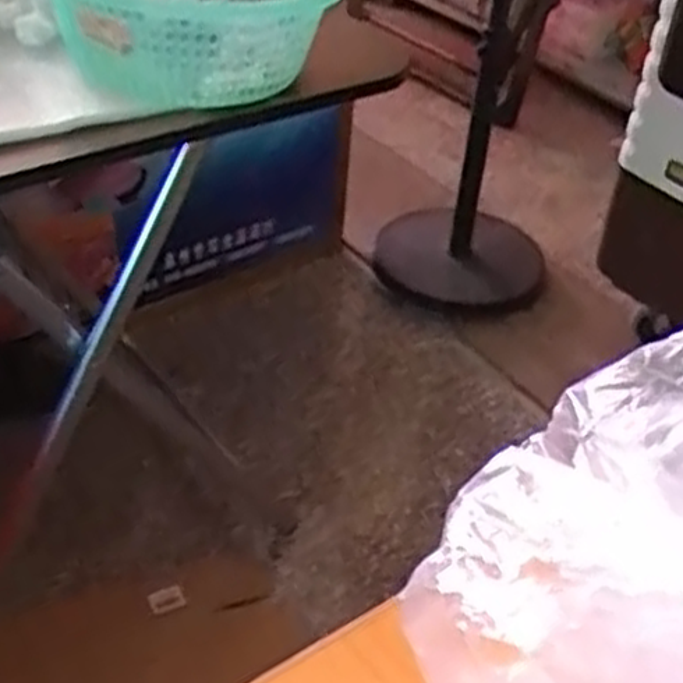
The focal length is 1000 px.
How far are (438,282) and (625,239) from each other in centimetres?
43.6

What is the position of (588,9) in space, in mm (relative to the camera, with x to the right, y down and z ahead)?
(675, -909, 2772)

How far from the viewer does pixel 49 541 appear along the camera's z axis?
1.32 meters

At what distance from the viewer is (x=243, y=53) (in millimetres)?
735

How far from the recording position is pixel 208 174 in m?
1.53

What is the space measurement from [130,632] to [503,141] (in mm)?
1362

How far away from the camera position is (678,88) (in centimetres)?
140.7

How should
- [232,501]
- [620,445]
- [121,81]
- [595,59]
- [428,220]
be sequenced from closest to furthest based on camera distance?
[620,445], [121,81], [232,501], [428,220], [595,59]

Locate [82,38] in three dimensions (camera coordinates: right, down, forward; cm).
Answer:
(-19.4, -22.7, 73.9)

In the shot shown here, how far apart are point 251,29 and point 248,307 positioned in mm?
880

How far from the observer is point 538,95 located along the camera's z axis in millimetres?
2174

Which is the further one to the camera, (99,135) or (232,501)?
(232,501)

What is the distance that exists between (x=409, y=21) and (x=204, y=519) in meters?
1.63

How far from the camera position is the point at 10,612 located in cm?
128.8

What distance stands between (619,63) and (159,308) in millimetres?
1452

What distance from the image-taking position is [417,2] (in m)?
2.50

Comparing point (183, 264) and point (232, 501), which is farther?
point (183, 264)

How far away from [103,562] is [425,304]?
2.399ft

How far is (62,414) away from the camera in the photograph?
0.93m

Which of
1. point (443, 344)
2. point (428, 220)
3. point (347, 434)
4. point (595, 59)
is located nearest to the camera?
point (347, 434)

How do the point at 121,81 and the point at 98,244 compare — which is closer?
the point at 121,81

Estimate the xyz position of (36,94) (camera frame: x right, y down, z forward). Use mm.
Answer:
(-225, -183, 728)

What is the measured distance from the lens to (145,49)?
0.69 meters
